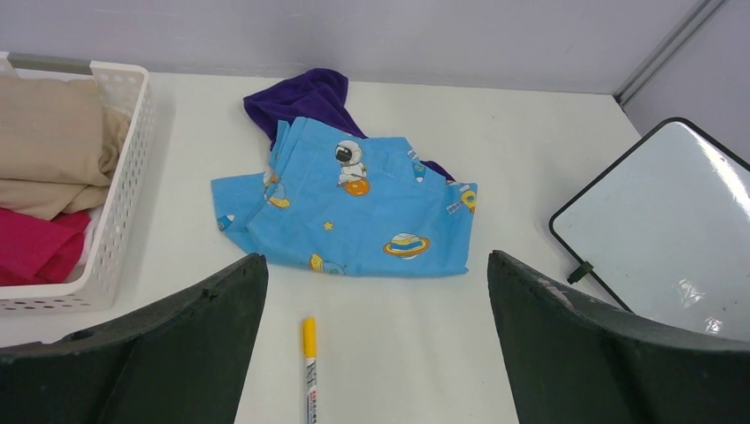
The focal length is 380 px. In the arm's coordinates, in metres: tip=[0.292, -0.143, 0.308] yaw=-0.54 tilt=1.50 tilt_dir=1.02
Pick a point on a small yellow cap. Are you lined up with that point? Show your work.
Small yellow cap: at (308, 326)
Going straight down, the gripper lands at: (317, 397)
Offset right in the image ≈ -0.017 m
Offset up in the image ≈ 0.068 m
Image right, in the arm's axes = (cos(yaw), sin(yaw)) = (cos(-0.54), sin(-0.54)) = (0.858, -0.514)
Image up, in the arm's axes = (-sin(yaw), cos(yaw)) = (0.514, 0.858)
Move = offset right · image right + offset up · image up = -0.017 · (0.858, -0.514) + 0.068 · (0.514, 0.858) = (0.020, 0.067) m
New position = tip + move = (0.292, -0.143) + (0.020, 0.067) = (0.312, -0.076) m
Length of the move = √(0.020² + 0.067²) = 0.070 m
Lined up (within 0.02 m)? 0.070 ≥ 0.02, so no
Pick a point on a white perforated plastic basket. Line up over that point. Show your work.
White perforated plastic basket: at (84, 295)
Going straight down, the gripper lands at: (317, 397)
Offset right in the image ≈ -0.219 m
Offset up in the image ≈ 0.067 m
Image right, in the arm's axes = (cos(yaw), sin(yaw)) = (cos(-0.54), sin(-0.54)) = (0.858, -0.514)
Image up, in the arm's axes = (-sin(yaw), cos(yaw)) = (0.514, 0.858)
Move = offset right · image right + offset up · image up = -0.219 · (0.858, -0.514) + 0.067 · (0.514, 0.858) = (-0.153, 0.170) m
New position = tip + move = (0.292, -0.143) + (-0.153, 0.170) = (0.139, 0.027) m
Length of the move = √((-0.153)² + 0.170²) = 0.229 m
Lined up before moving (within 0.02 m)? 0.229 ≥ 0.02, so no
